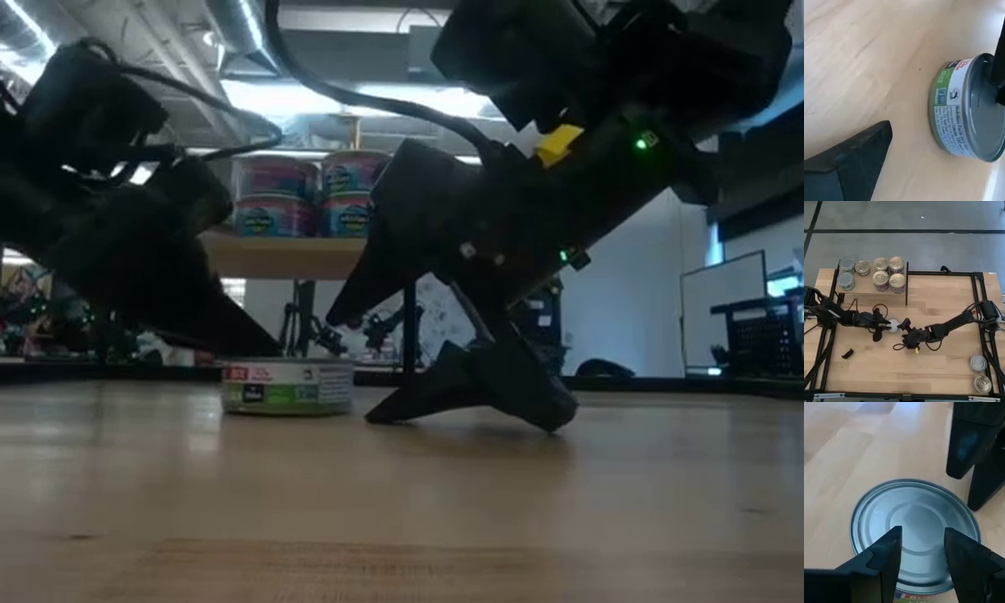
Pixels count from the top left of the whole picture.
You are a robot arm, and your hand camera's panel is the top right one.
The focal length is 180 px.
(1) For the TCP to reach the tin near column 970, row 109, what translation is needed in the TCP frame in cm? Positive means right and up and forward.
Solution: (1.6, 0.9, 1.2)
